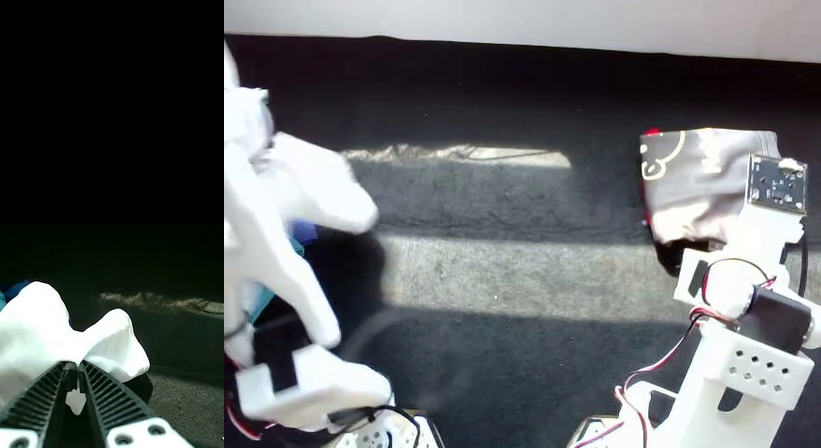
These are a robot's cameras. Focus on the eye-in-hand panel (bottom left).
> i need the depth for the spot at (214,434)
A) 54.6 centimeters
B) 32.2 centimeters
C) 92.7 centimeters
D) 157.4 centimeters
B
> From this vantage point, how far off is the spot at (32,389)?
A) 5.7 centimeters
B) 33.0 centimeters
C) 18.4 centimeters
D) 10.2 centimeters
D
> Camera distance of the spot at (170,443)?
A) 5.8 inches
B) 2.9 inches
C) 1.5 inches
B
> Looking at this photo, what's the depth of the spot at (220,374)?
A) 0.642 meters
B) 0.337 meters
B
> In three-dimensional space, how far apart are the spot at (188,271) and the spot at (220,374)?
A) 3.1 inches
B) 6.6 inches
B
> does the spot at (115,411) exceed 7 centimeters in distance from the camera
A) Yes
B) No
A
